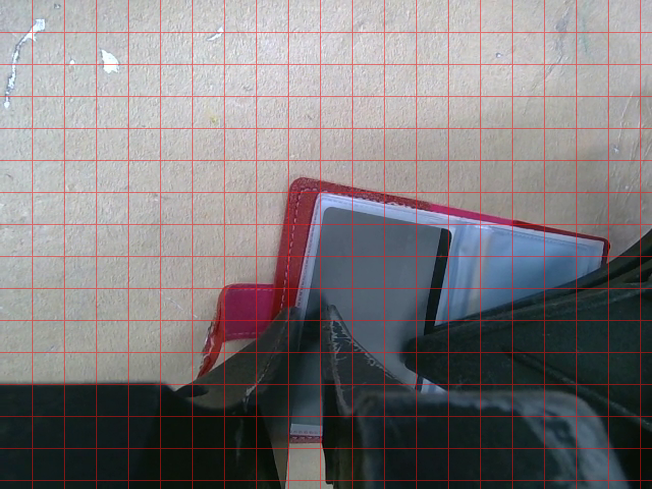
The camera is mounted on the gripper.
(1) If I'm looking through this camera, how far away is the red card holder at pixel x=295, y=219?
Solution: 15.0 centimeters
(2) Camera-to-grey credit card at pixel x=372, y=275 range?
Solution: 15.7 centimeters
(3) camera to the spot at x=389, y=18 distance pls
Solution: 15.5 centimeters
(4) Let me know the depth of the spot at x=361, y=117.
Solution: 15.6 centimeters
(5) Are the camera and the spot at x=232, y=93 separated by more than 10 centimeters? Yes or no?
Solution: Yes
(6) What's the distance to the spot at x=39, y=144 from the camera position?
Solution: 12.7 centimeters
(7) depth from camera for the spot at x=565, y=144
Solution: 18.5 centimeters
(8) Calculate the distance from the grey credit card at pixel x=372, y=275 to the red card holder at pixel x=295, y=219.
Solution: 3.7 centimeters
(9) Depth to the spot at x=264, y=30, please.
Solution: 14.2 centimeters
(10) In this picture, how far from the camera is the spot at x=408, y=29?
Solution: 15.7 centimeters
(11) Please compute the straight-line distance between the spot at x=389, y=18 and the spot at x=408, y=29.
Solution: 0.9 centimeters
